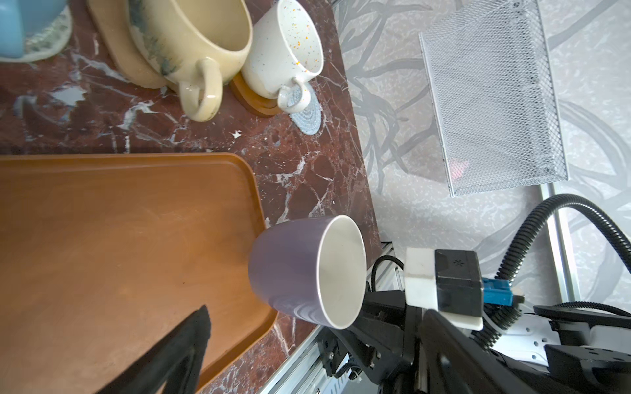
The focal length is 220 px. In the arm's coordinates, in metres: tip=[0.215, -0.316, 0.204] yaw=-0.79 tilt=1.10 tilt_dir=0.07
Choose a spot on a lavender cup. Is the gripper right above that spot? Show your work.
Lavender cup: at (307, 256)
Where the gripper would land: (150, 292)
Gap right in the picture ≈ 0.052 m
Gap up in the picture ≈ 0.029 m
Picture right, in the arm's axes = (cos(yaw), sin(yaw)) = (cos(-0.79), sin(-0.79)) = (0.704, -0.710)
Picture up, in the arm's axes = (-sin(yaw), cos(yaw)) = (0.710, 0.704)
Move = gap right · picture right + gap up · picture up = 0.052 · (0.704, -0.710) + 0.029 · (0.710, 0.704) = (0.057, -0.017) m
Target = tip + move = (0.215, -0.316) + (0.057, -0.017) = (0.272, -0.333) m
Length of the move = √(0.057² + (-0.017)²) = 0.059 m
Lined up (within 0.02 m)? 0.059 ≥ 0.02, so no
